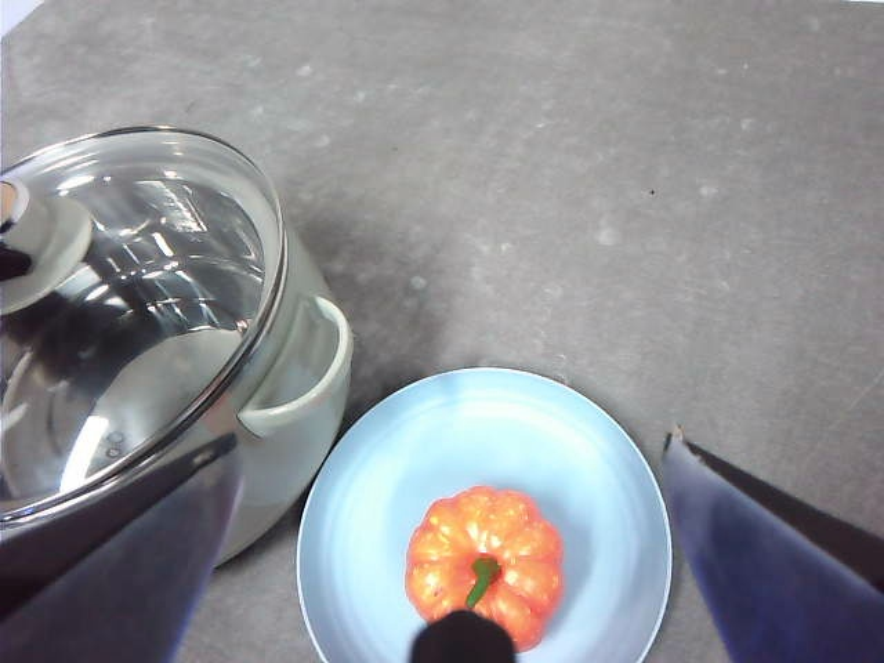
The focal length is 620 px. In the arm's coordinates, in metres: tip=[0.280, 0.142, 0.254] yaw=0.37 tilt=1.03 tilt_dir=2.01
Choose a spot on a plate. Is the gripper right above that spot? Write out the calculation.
Plate: at (553, 430)
Going straight down, the gripper lands at: (494, 660)
Error right in the picture ≈ 0.040 m
Error up in the picture ≈ 0.122 m
Picture right, in the arm's axes = (cos(yaw), sin(yaw)) = (cos(0.37), sin(0.37)) = (0.932, 0.362)
Picture up, in the arm's axes = (-sin(yaw), cos(yaw)) = (-0.362, 0.932)
Move = error right * picture right + error up * picture up = 0.040 * (0.932, 0.362) + 0.122 * (-0.362, 0.932) = (-0.007, 0.128) m
Target = tip + move = (0.280, 0.142) + (-0.007, 0.128) = (0.273, 0.270) m
Distance to move = sqrt((-0.007)^2 + 0.128^2) = 0.128 m
Lined up (within 0.02 m)? 0.128 >= 0.02, so no
